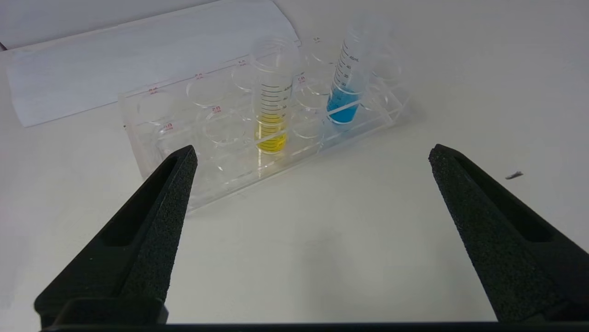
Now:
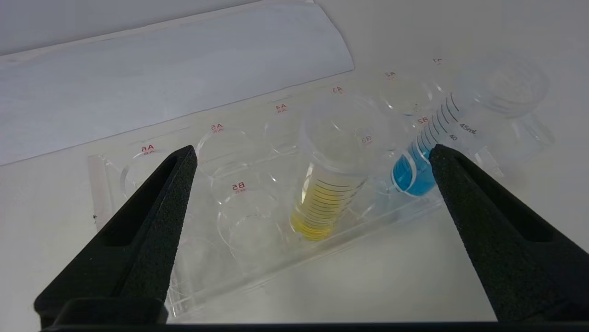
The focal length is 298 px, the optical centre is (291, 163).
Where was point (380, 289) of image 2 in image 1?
[324, 192]
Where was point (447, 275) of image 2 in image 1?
[371, 182]
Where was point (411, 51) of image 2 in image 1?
[345, 32]
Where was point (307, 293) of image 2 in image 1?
[271, 197]
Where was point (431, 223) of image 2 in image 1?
[360, 149]
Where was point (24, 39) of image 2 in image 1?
[37, 33]
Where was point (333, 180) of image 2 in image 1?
[270, 84]
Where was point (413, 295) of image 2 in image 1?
[348, 195]
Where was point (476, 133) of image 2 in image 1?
[360, 62]
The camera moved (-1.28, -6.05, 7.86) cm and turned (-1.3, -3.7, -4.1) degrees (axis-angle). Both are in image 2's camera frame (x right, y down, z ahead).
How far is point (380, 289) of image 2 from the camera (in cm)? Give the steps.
In image 1: (324, 192)
Lens distortion: small
Without the rotation = (324, 192) rotated by (1.3, 3.7, 4.1) degrees = (342, 188)
Disparity in y = 188 − 289 = -101 px
Pixels from centre = 188 − 163 = 25 px
Depth = (focal length × move down − pixels from centre × move ahead) / disparity = (298 × (-6.05) − 25 × 7.86) / (-101) = (-1802.9 − 196.5) / (-101) = -1999.4 / (-101) = 19.8 cm
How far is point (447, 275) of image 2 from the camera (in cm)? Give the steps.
In image 1: (371, 182)
Lens distortion: small
Without the rotation = (371, 182) rotated by (1.3, 3.7, 4.1) degrees = (391, 182)
Disparity in y = 182 − 275 = -93 px
Pixels from centre = 182 − 163 = 19 px
Depth = (focal length × move down − pixels from centre × move ahead) / disparity = (298 × (-6.05) − 19 × 7.86) / (-93) = (-1802.9 − 149.34) / (-93) = -1952.24 / (-93) = 21.0 cm
